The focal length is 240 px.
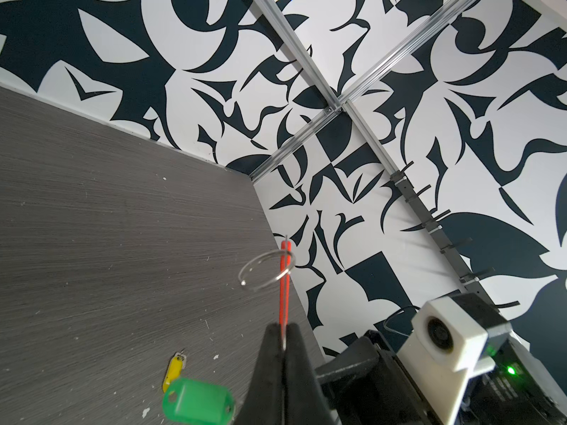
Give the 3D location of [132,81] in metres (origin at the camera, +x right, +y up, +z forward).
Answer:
(-0.326, 0.266, 0.499)

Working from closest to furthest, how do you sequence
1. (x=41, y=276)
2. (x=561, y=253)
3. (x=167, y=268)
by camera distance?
(x=41, y=276) < (x=167, y=268) < (x=561, y=253)

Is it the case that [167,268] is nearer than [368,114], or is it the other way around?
[167,268]

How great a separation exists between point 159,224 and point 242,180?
0.438 meters

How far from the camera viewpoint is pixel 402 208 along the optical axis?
0.722 m

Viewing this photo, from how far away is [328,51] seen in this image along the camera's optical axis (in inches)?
25.57

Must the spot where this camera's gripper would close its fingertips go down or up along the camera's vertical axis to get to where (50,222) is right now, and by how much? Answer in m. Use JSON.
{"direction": "up", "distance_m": 0.034}

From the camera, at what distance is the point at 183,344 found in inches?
16.47

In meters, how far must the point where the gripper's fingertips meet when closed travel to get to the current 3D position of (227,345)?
0.455

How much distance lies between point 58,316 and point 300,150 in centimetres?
79.1

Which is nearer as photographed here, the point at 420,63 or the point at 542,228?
the point at 542,228

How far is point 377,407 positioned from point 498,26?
92.6 cm

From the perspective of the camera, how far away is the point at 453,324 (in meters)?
0.152

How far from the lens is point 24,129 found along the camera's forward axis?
0.381 metres

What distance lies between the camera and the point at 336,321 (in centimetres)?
79.1

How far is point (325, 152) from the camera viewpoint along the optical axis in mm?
864

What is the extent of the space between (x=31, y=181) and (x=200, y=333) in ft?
1.163

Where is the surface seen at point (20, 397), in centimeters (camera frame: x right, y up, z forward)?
(-27.8, -18.2, 25.6)

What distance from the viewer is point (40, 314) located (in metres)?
0.295

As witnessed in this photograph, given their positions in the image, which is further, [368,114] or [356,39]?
[368,114]

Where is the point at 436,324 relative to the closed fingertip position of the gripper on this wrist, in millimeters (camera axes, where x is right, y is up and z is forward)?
(106, -24, 70)

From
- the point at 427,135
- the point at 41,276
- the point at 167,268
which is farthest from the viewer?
the point at 427,135

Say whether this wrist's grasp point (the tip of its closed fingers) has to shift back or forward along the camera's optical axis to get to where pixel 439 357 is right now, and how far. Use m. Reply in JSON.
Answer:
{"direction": "forward", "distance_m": 0.065}

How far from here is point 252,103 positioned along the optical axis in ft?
2.275

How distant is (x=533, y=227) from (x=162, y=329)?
831 mm

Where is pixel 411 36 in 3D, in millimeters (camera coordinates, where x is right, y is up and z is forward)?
(398, 514, 723)

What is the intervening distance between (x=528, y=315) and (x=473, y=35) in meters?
0.708
